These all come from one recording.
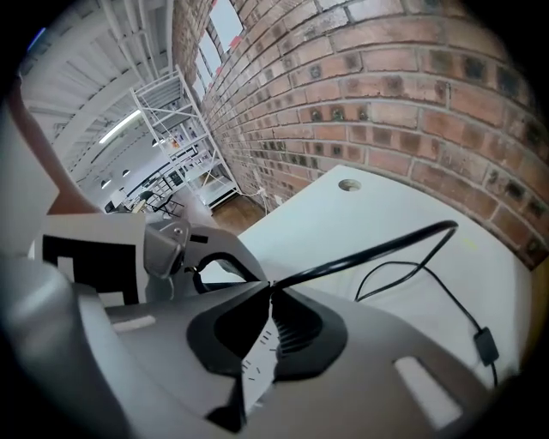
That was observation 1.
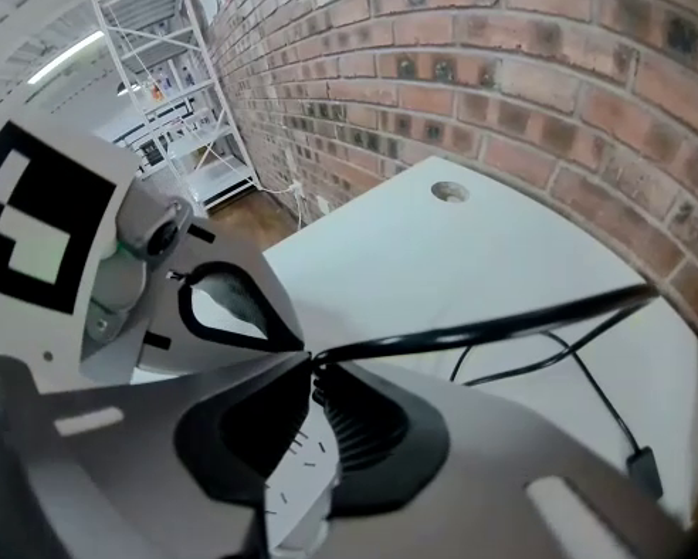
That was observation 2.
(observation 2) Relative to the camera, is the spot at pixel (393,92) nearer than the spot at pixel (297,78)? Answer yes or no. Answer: yes
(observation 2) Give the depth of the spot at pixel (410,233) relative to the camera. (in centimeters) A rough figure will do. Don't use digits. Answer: twenty-six centimetres
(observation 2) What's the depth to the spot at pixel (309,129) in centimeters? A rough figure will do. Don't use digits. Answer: sixty-three centimetres
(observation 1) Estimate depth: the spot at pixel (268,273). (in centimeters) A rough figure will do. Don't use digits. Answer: twenty centimetres
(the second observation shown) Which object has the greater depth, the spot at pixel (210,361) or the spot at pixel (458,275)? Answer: the spot at pixel (458,275)
